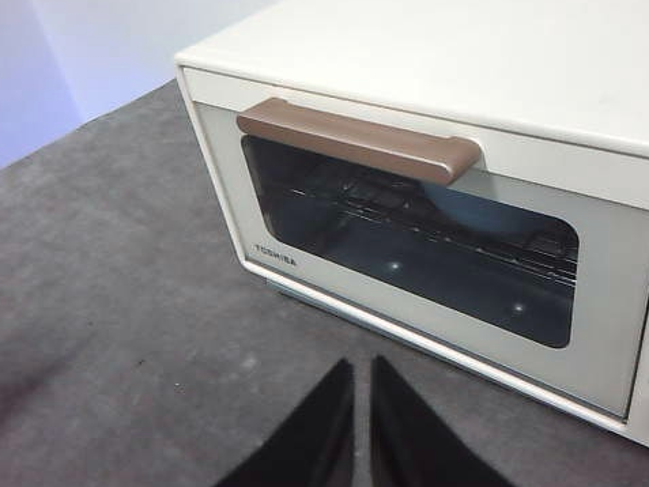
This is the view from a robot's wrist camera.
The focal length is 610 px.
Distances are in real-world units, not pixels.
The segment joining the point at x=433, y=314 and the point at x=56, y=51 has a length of 98.7cm.
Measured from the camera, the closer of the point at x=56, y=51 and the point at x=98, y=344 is the point at x=98, y=344.
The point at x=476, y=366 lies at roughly 37.6cm from the camera.
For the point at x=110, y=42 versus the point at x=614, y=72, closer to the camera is the point at x=614, y=72.
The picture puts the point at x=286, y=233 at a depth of 44.4cm.
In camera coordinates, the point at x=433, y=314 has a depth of 37.8cm.
